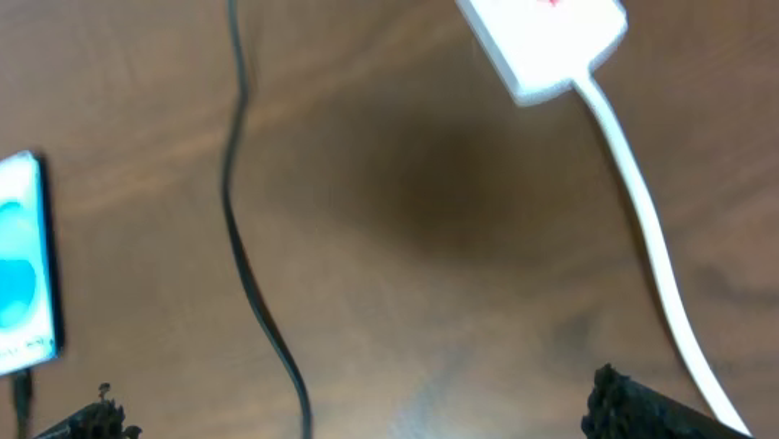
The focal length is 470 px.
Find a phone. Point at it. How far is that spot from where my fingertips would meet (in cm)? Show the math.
Where the fingertips would meet: pixel (335, 430), depth ≈ 9.5 cm
Phone: pixel (9, 243), depth ≈ 34.1 cm
Forward = object depth - fingertip depth = 34.1 - 9.5 = 24.6 cm
Right of the fingertips ≈ -24.0 cm
Down from the fingertips ≈ -4.6 cm
Total distance = sqrt(forward^2 + right^2 + down^2) = sqrt(24.6^2 + (-24.0)^2 + (-4.6)^2) = 34.7 cm
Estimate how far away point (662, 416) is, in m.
0.073
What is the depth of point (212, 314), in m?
0.297
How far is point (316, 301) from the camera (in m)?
0.281
